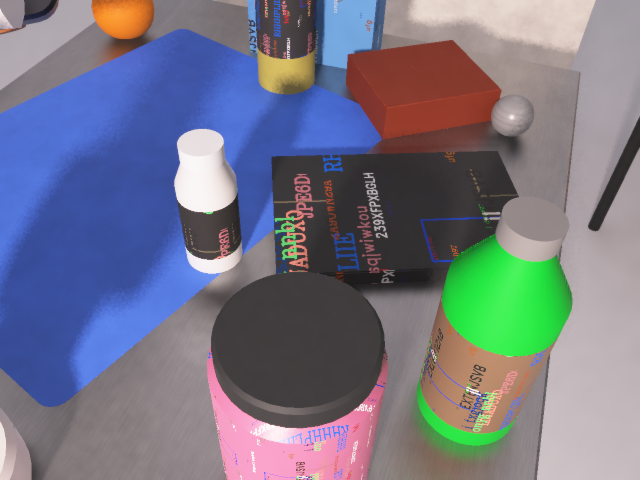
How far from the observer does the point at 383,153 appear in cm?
57.1

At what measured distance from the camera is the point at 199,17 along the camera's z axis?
754 millimetres

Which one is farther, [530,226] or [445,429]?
[445,429]

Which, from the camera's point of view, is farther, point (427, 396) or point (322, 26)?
point (322, 26)

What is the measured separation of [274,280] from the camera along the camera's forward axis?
0.961 feet

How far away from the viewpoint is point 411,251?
1.522 ft

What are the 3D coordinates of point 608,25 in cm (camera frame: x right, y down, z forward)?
(110.8, -82.4, 235.5)

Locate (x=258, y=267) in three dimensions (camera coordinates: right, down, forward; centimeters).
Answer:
(-4.7, 2.1, 46.6)

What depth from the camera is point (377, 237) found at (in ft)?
1.553

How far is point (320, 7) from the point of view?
636 mm

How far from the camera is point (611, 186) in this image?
1.442 m

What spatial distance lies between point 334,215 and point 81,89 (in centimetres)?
32.3

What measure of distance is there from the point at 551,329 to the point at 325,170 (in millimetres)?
278

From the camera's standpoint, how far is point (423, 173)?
53.1cm

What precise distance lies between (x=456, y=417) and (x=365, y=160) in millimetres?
258

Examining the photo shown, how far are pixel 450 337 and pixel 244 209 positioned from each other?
244 millimetres

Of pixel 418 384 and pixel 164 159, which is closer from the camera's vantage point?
pixel 418 384
